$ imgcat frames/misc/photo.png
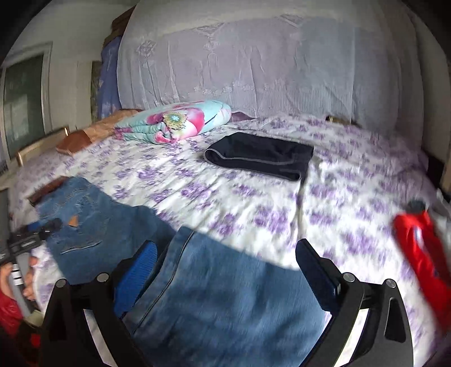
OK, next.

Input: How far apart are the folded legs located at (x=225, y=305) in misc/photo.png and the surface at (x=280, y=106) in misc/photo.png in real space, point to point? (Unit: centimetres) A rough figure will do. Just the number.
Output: 81
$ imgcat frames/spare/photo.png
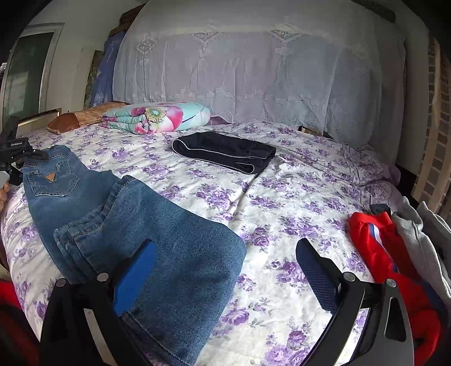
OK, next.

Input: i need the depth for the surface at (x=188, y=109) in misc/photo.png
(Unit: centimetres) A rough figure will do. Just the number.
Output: 64
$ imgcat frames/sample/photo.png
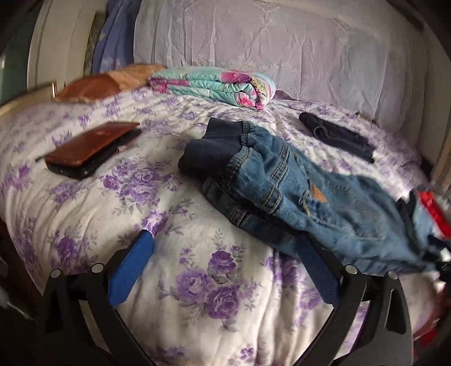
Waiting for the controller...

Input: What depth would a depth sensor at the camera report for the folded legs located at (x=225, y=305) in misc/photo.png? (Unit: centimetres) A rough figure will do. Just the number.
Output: 13
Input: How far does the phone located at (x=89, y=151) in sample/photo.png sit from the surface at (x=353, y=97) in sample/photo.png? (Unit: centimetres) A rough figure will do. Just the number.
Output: 105
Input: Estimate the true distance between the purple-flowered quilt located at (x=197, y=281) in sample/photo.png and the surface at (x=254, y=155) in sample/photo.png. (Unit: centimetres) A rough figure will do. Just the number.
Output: 10
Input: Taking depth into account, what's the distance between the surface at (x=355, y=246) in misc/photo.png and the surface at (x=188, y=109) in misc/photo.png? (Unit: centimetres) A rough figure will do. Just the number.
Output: 71
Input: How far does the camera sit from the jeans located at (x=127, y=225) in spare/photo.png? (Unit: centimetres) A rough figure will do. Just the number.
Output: 16
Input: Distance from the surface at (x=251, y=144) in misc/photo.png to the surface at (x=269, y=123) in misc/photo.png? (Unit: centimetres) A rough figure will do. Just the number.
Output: 31
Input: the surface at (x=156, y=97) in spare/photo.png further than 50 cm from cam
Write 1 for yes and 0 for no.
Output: 1
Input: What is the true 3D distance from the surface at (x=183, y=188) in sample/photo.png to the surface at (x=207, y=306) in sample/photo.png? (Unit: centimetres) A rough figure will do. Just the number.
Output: 10
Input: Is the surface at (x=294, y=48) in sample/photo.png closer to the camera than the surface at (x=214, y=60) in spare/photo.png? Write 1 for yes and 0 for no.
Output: 1
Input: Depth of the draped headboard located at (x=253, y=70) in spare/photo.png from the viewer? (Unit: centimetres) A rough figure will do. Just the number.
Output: 72
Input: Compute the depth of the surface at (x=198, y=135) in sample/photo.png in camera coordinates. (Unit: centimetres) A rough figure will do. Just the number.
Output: 26
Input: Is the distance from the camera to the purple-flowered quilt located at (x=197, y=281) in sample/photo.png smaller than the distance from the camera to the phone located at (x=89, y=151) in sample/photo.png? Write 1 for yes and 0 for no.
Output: 1
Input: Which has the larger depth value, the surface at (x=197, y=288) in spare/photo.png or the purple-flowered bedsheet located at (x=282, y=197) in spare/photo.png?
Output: purple-flowered bedsheet located at (x=282, y=197) in spare/photo.png
